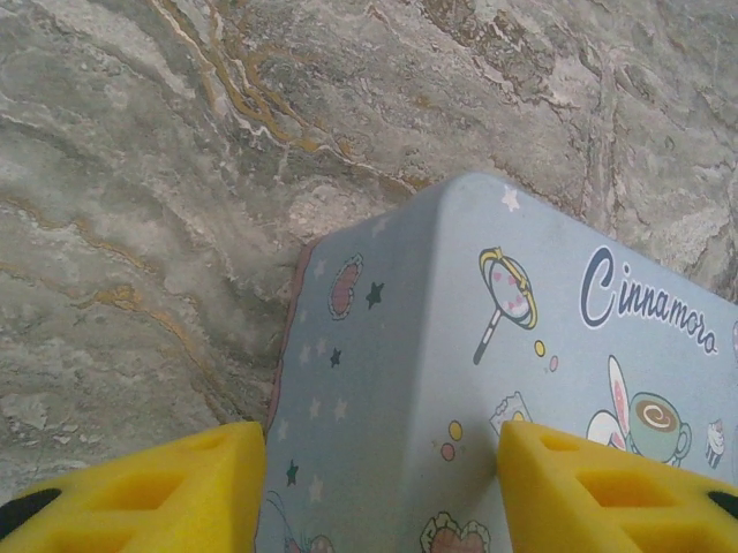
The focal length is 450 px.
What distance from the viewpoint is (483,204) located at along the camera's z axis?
0.318 feet

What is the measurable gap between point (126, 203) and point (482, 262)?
0.10 metres

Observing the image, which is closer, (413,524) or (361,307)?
(413,524)

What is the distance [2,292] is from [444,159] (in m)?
0.16

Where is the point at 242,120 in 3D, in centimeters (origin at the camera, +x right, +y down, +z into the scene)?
(-4.3, -5.2, 14.8)

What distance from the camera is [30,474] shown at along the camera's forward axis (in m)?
0.11

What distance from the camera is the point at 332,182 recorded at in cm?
16.5

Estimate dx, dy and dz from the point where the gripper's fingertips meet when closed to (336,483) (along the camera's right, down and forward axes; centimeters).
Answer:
(-1.0, 1.0, 0.5)

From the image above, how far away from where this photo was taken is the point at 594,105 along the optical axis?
274 millimetres

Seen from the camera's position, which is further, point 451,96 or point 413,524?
point 451,96

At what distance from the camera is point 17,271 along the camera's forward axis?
112 millimetres

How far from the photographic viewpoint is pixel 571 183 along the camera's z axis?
252 mm

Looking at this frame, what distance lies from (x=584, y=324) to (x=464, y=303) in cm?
4.2

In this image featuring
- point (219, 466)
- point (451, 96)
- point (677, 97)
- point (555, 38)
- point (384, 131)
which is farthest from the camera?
point (677, 97)

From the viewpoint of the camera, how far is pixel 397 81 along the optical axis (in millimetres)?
187

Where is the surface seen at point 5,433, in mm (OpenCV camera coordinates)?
(-89, 38, 107)

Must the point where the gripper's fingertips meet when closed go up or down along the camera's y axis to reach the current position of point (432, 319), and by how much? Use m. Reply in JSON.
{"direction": "up", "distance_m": 0.027}

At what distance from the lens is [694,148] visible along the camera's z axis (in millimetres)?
353

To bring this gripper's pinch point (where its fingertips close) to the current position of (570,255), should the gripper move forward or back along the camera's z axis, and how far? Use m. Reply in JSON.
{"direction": "forward", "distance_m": 0.020}

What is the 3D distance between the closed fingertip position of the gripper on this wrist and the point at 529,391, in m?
0.04

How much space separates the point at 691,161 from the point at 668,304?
0.902 ft

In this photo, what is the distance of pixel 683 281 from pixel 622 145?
0.17 m

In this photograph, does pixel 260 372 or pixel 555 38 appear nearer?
pixel 260 372

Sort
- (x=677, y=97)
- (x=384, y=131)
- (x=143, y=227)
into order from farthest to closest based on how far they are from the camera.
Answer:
(x=677, y=97), (x=384, y=131), (x=143, y=227)

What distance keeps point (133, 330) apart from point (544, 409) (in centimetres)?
10.9

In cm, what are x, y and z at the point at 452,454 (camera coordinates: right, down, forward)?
(1.5, 3.4, 8.6)

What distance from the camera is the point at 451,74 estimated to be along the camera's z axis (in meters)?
0.21
